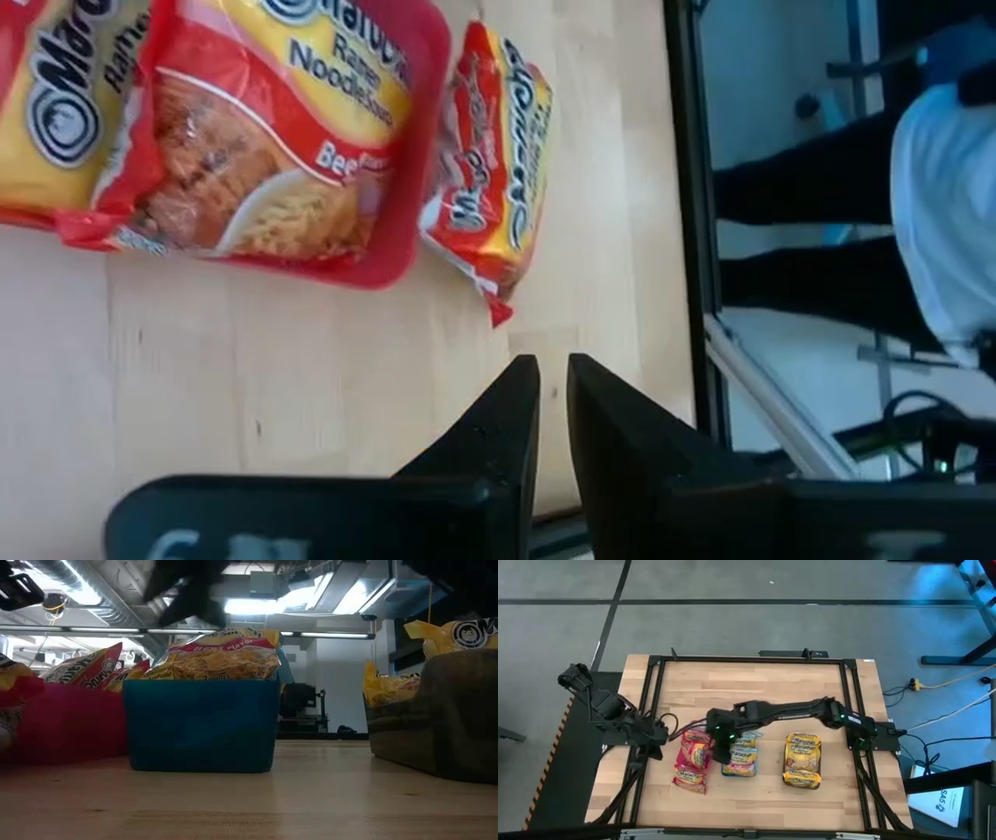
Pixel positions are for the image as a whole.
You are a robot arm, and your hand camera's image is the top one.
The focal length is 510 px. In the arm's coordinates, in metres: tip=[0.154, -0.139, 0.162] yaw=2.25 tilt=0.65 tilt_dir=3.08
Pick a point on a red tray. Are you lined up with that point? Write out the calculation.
Red tray: at (381, 260)
Where the gripper would land if it went straight down: (374, 356)
Gap right in the picture: about -0.013 m
Gap up in the picture: about 0.040 m
Picture right, in the arm's axes = (cos(yaw), sin(yaw)) = (cos(2.25), sin(2.25)) = (-0.628, 0.778)
Picture up, in the arm's axes = (-sin(yaw), cos(yaw)) = (-0.778, -0.628)
Move = gap right * picture right + gap up * picture up = -0.013 * (-0.628, 0.778) + 0.040 * (-0.778, -0.628) = (-0.023, -0.035) m
New position = tip + move = (0.154, -0.139) + (-0.023, -0.035) = (0.131, -0.174) m
Length of the move = sqrt((-0.023)^2 + (-0.035)^2) = 0.042 m
Lined up (within 0.02 m)? 0.042 >= 0.02, so no
